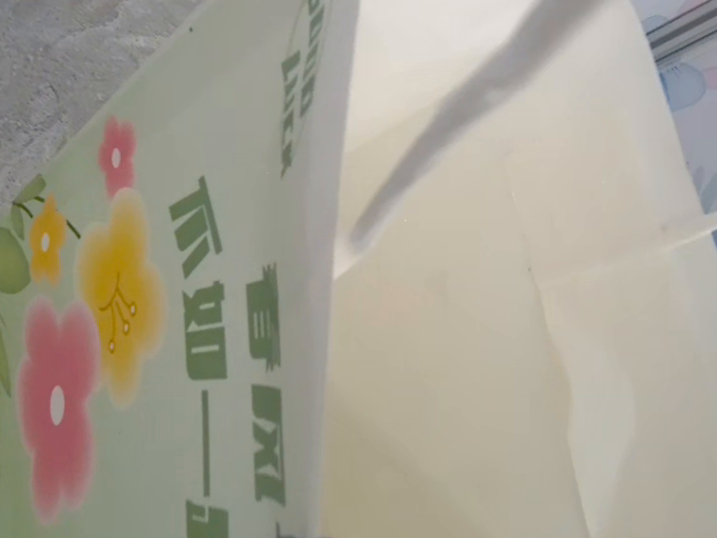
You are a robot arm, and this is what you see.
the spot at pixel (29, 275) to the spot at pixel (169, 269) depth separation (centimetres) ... 6.4
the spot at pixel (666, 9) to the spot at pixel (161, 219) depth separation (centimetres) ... 65.3
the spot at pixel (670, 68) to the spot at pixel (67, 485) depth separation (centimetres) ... 67.9
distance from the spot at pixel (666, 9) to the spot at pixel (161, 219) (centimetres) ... 82.3
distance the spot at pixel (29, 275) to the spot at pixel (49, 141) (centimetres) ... 17.5
